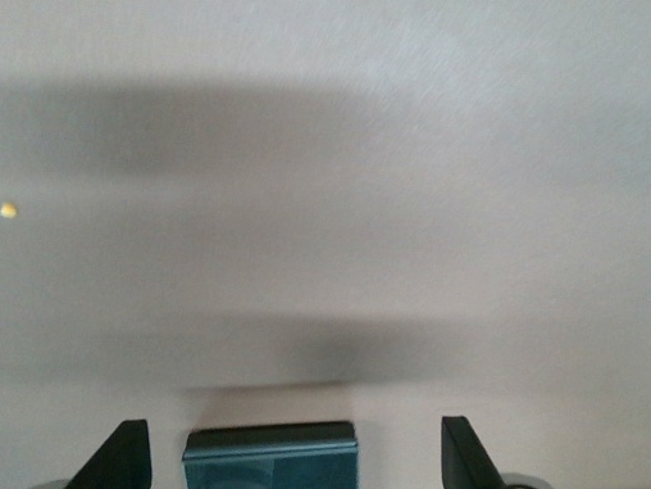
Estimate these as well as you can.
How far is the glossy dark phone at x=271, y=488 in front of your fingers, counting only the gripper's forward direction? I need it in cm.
3.7 cm.
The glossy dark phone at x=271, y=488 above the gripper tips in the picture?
No.
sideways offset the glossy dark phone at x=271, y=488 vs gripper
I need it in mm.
13 mm left.
